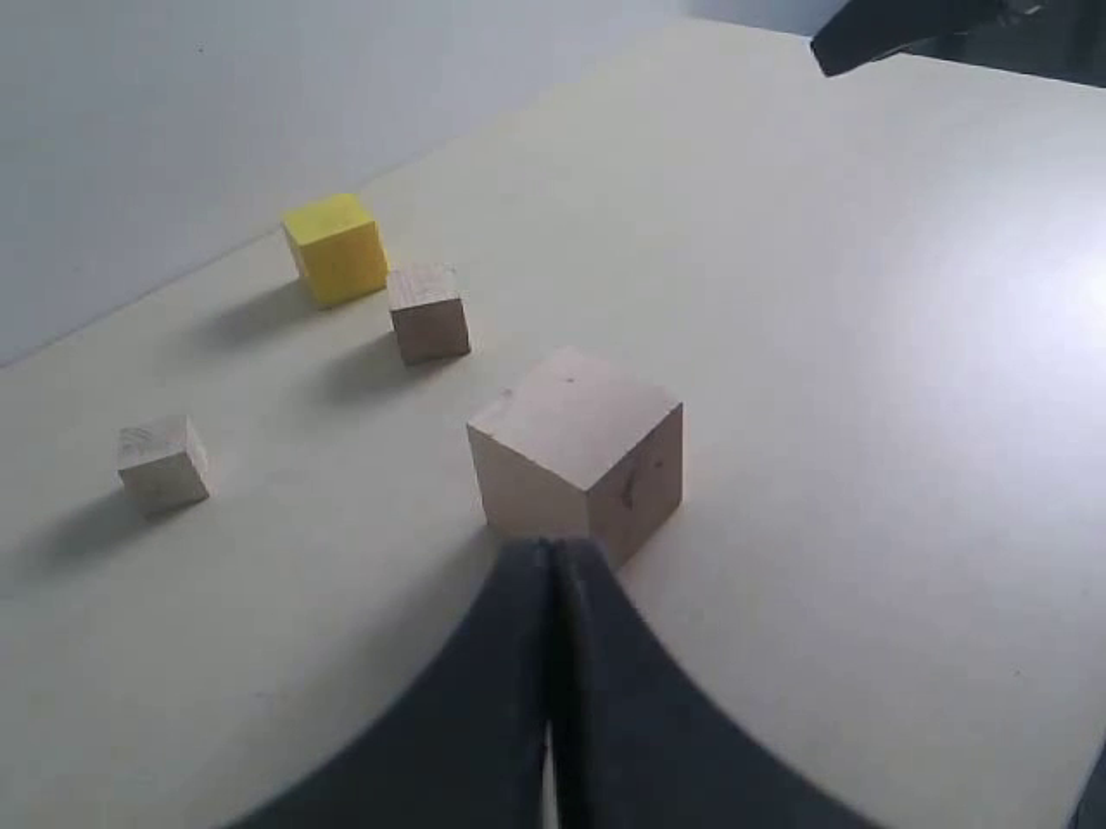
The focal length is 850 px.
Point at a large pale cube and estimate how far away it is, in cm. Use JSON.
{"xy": [576, 453], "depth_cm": 40.9}
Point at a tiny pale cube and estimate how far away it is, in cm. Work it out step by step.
Location: (163, 465)
Edge pixels: (149, 422), (173, 509)
Apparent span = √((173 - 149)² + (509 - 422)²) = 90 px
Real span ≈ 5.4 cm
Depth = focal length · real span / apparent span = 850 · 5.4 / 90 = 51.0 cm
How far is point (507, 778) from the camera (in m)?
0.064
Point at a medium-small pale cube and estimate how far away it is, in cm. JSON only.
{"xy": [429, 310], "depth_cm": 57.8}
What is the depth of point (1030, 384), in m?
0.526
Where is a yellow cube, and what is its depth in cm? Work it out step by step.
Location: (336, 249)
Edge pixels: (319, 201), (356, 299)
Apparent span = √((356 - 319)² + (299 - 201)²) = 105 px
Real span ≈ 8.2 cm
Depth = focal length · real span / apparent span = 850 · 8.2 / 105 = 66.4 cm
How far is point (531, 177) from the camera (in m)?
0.803
